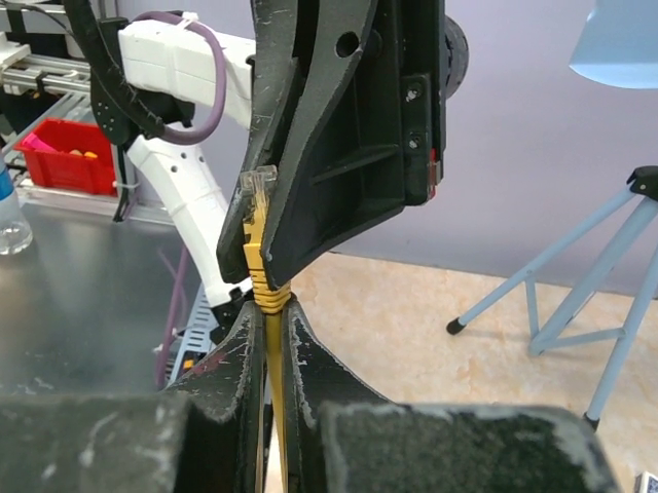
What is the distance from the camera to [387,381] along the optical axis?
1.955ft

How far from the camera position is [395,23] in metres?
0.151

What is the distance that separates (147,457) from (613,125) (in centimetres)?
78.9

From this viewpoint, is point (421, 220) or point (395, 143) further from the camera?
point (421, 220)

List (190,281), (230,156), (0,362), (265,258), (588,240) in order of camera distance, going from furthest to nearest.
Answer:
(588,240) > (230,156) > (190,281) > (0,362) > (265,258)

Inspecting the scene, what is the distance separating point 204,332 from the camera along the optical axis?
0.595 metres

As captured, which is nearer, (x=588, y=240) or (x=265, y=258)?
(x=265, y=258)

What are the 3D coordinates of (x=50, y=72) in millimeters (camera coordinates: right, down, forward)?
(-700, -440, 1055)

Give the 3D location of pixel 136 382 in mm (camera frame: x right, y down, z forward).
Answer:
(-235, 167, 521)

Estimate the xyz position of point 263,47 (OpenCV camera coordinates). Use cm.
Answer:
(-2.3, -7.0, 15.4)

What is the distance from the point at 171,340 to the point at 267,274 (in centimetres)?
50.2

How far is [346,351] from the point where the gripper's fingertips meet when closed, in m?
0.490

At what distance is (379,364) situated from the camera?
24.21 inches

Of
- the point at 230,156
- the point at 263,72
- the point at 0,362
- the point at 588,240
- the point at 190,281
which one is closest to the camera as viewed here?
the point at 263,72

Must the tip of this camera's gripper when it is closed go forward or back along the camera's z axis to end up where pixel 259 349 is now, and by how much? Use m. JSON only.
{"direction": "back", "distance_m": 0.049}

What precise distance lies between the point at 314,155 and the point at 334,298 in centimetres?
56.3

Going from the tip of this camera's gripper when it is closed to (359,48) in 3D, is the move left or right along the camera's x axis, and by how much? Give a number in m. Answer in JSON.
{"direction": "right", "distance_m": 0.027}

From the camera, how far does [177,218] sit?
1.516 ft

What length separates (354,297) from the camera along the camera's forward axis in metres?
0.699

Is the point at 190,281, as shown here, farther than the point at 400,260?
No

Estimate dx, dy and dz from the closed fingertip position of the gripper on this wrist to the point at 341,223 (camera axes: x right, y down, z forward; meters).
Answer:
(0.022, -0.030, 0.010)

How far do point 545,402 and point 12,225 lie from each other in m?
0.789

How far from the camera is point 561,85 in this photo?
2.080 ft

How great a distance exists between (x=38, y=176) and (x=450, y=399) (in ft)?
2.505

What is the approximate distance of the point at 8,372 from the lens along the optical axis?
1.629 ft

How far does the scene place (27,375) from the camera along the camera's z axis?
0.499 metres

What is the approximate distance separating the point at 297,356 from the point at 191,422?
0.211 ft
